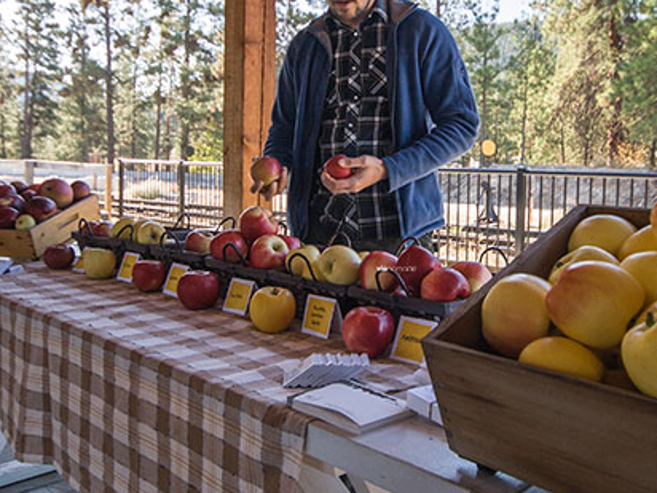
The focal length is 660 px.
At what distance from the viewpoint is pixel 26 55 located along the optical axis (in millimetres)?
37632

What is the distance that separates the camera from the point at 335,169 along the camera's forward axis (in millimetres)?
1583

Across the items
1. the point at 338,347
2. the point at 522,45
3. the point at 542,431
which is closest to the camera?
the point at 542,431

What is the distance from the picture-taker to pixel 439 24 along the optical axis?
189 cm

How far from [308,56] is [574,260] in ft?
4.68

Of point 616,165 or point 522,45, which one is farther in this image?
point 522,45

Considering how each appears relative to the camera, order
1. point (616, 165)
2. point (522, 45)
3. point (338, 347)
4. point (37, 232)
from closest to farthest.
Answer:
1. point (338, 347)
2. point (37, 232)
3. point (616, 165)
4. point (522, 45)

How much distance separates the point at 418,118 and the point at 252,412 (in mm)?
1155

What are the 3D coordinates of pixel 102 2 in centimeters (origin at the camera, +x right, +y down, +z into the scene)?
(-1176, -1279, 3407)

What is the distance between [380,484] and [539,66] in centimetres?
2939

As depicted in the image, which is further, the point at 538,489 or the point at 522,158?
the point at 522,158

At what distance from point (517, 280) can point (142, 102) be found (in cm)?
3877

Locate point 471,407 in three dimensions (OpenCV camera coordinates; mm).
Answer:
(158, 175, 745)

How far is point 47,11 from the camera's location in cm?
3691

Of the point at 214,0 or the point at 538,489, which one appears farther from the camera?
the point at 214,0

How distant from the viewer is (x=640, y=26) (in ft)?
67.6

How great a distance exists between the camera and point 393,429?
92 centimetres

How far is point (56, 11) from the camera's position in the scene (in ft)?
120

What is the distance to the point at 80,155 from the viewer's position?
128ft

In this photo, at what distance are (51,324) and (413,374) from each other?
0.85 m

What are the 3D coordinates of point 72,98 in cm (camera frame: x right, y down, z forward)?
(-1464, -859, 3810)

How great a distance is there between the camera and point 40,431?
1.64 meters

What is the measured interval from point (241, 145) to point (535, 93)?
27.0m
